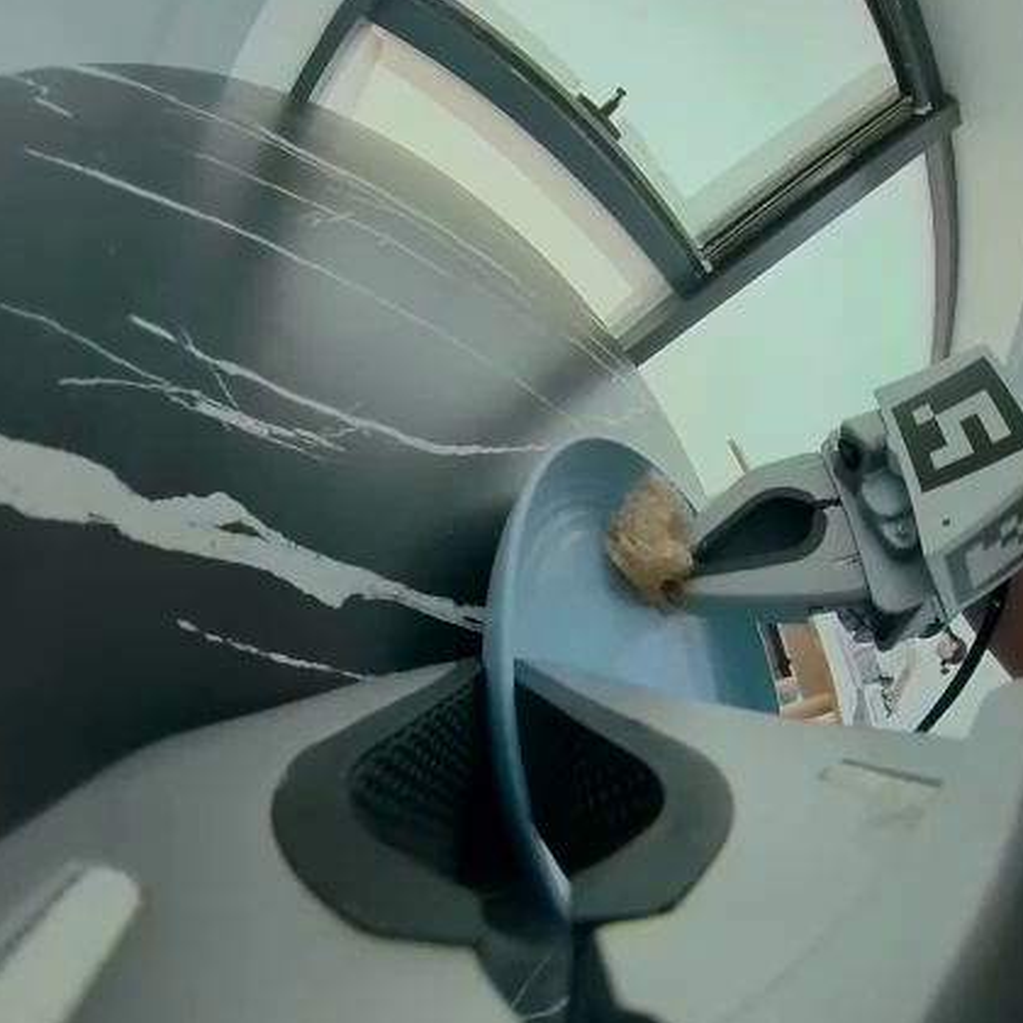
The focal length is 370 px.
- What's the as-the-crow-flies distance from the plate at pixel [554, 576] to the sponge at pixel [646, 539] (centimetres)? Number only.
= 6.3
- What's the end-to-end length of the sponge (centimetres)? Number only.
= 6.8
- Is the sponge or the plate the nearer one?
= plate
